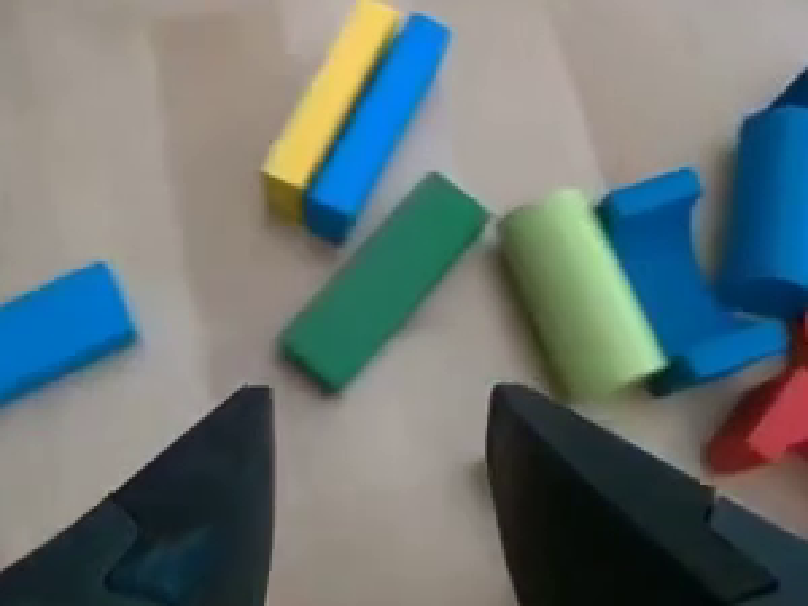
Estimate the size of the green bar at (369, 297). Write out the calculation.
Real size: about 7.5 cm
Opposite edges: (304, 371), (464, 192)
Apparent size = sqrt((464 - 304)^2 + (371 - 192)^2) = 240 px
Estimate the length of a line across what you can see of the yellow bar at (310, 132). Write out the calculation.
Real size: about 7.6 cm
Opposite edges: (272, 209), (376, 2)
Apparent size = sqrt((376 - 272)^2 + (209 - 2)^2) = 232 px
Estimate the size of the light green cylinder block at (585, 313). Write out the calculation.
Real size: about 5.8 cm
Opposite edges: (536, 206), (619, 387)
Apparent size = sqrt((619 - 536)^2 + (387 - 206)^2) = 199 px
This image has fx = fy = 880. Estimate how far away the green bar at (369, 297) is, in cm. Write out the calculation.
Depth = focal length * real size / apparent size = 880 * 7.5 / 240 = 27.5 cm
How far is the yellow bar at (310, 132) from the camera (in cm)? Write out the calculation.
Depth = focal length * real size / apparent size = 880 * 7.6 / 232 = 28.8 cm
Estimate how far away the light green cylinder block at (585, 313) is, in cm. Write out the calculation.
Depth = focal length * real size / apparent size = 880 * 5.8 / 199 = 25.6 cm
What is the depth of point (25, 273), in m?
0.276
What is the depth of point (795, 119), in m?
0.271
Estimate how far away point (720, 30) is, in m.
0.313
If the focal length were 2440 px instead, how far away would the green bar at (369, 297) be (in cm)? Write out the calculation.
Depth = focal length * real size / apparent size = 2440 * 7.5 / 240 = 76.2 cm
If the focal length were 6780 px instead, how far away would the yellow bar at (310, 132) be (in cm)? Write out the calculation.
Depth = focal length * real size / apparent size = 6780 * 7.6 / 232 = 222.1 cm
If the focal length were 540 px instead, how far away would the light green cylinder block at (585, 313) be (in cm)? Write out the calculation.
Depth = focal length * real size / apparent size = 540 * 5.8 / 199 = 15.7 cm
